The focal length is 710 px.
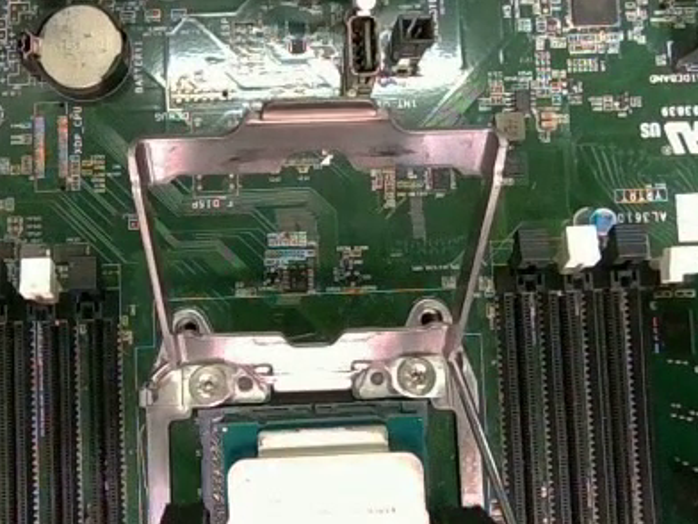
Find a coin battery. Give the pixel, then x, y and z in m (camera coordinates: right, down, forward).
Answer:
(81, 49), at (-0.062, -0.049, 0.156)

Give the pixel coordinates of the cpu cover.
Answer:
(317,134)

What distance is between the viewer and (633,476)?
0.539 ft

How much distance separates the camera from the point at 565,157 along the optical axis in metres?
0.172

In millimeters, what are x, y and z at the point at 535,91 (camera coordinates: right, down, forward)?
(44, -41, 172)

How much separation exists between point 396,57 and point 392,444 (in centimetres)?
8.9

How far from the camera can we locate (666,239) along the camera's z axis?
6.82 inches

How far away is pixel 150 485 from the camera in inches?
6.15

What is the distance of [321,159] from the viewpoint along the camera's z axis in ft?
0.548

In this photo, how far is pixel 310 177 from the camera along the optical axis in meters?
0.166

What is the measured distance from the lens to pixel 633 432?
0.164m

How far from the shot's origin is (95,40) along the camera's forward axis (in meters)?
0.157

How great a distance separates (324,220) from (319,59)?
0.039 m

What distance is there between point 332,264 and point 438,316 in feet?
0.090

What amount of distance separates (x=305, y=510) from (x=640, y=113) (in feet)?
0.395

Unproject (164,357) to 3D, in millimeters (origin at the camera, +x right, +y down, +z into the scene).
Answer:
(-42, 22, 157)
